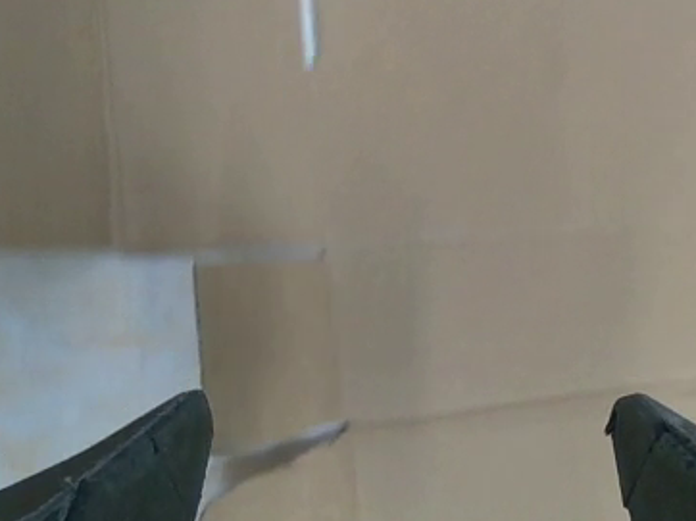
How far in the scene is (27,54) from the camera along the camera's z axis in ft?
0.738

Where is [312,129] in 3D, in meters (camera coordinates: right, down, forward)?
(-0.011, -0.042, 0.248)

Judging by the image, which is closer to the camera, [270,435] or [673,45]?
[270,435]

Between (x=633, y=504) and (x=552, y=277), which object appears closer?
(x=633, y=504)

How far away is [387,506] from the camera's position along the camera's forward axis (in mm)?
249

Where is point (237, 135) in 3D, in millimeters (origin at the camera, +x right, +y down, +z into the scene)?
(-34, -38, 241)

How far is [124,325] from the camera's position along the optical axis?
0.228 m

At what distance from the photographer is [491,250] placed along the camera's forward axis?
26.5 centimetres

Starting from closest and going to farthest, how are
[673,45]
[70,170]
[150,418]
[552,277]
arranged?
[150,418] → [70,170] → [552,277] → [673,45]

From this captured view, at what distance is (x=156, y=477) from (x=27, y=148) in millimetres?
136

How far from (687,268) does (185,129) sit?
0.197 metres

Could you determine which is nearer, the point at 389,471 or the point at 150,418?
the point at 150,418

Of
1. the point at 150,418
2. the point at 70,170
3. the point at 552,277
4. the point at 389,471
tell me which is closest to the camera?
the point at 150,418

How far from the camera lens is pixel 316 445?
0.799 feet

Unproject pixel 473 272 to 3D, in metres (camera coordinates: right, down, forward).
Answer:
(0.044, 0.004, 0.263)

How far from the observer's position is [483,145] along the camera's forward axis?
0.266 meters

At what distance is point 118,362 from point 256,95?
0.092 metres

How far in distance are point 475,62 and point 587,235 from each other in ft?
0.248

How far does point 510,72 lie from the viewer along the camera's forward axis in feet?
0.888

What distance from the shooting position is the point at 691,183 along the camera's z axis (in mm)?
292

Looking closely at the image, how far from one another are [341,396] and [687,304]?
147mm

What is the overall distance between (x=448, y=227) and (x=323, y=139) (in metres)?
0.052

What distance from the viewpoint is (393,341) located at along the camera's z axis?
0.830 ft
